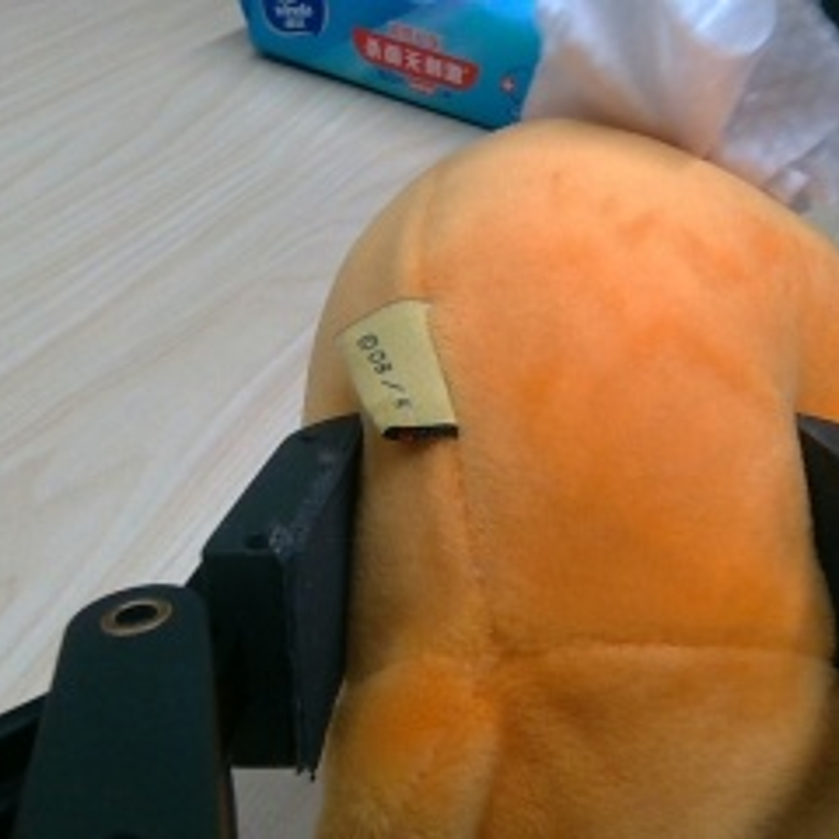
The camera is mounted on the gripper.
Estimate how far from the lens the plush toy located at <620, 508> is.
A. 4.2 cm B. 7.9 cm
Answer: B
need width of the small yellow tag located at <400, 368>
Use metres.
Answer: 0.010 m.
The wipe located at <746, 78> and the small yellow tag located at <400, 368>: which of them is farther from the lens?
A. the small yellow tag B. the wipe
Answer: B
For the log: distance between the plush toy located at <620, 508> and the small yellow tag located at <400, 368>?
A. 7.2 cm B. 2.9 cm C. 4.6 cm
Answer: B
